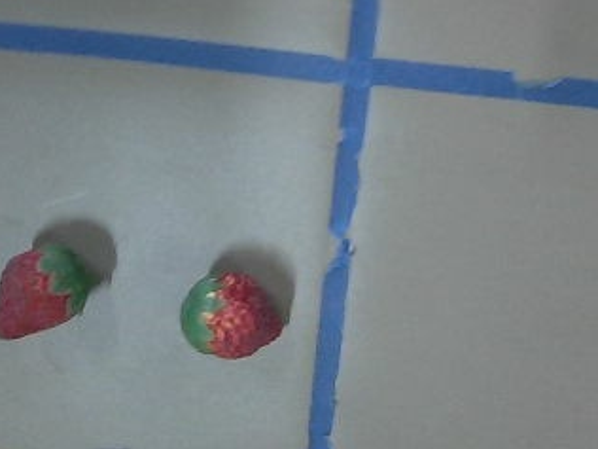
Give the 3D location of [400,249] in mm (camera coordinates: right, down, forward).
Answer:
(37, 9, 325)

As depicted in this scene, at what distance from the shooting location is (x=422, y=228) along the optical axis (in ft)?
1.05

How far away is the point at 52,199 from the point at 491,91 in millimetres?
169

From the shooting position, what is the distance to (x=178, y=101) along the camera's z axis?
31.8 cm

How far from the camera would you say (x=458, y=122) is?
12.02 inches

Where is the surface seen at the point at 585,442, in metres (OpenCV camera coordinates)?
(0.110, 0.083, 0.341)

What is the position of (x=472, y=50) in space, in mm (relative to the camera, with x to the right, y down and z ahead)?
(59, -60, 296)

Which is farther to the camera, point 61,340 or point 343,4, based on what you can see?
point 61,340

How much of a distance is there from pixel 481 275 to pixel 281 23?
11.7 cm

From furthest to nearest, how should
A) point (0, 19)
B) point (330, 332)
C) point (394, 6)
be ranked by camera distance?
point (330, 332)
point (0, 19)
point (394, 6)

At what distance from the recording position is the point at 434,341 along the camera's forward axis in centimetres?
33.6

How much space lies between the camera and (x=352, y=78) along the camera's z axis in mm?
305

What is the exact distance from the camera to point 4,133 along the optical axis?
0.33 metres

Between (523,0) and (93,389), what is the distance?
22.6cm

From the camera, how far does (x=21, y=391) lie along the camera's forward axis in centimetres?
37.1

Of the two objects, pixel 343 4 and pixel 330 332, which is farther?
pixel 330 332

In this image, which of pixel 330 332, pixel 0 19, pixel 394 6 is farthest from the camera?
pixel 330 332

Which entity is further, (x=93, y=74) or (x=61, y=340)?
(x=61, y=340)

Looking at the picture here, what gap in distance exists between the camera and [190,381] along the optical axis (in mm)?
358

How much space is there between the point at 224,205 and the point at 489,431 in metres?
0.14

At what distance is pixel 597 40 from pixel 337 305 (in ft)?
0.44

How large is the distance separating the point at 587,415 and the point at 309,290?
0.380ft

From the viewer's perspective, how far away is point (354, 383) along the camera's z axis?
13.66 inches
